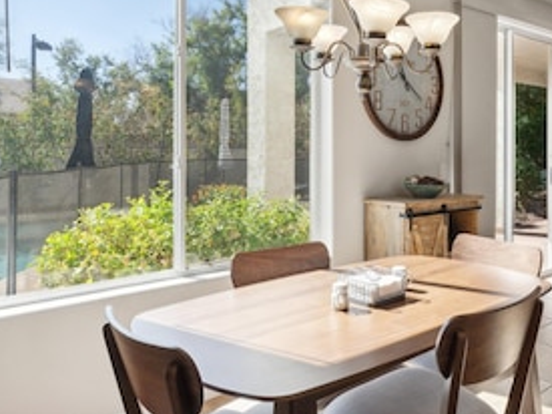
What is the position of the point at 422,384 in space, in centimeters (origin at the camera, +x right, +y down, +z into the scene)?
(50, 58, 186)

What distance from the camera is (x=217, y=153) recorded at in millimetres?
2975

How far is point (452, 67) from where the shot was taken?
3.91 m

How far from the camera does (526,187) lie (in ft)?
20.0

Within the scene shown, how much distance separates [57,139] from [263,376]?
167 cm

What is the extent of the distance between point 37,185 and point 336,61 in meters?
1.68

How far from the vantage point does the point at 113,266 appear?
278 cm

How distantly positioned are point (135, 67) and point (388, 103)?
1616 mm

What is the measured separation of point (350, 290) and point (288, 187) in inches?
57.8

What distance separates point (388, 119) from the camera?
3.55 meters

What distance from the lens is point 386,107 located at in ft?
11.6

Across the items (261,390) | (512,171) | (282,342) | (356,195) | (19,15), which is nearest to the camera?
(261,390)

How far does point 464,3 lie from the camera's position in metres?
3.83

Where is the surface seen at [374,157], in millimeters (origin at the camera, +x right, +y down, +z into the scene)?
(646, -321, 3503)

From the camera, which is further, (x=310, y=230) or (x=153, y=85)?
(x=310, y=230)

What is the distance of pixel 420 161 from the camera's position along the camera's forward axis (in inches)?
149

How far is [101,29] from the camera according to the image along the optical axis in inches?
103

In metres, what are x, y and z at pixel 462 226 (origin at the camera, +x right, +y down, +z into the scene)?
(1.27, 0.13, 3.61)

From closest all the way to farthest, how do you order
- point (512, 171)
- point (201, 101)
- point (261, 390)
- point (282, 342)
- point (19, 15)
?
point (261, 390)
point (282, 342)
point (19, 15)
point (201, 101)
point (512, 171)

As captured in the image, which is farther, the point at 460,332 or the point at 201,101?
the point at 201,101

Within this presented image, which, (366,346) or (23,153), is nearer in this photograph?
(366,346)

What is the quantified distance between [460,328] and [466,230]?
2.47 metres

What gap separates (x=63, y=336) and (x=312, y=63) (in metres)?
1.84
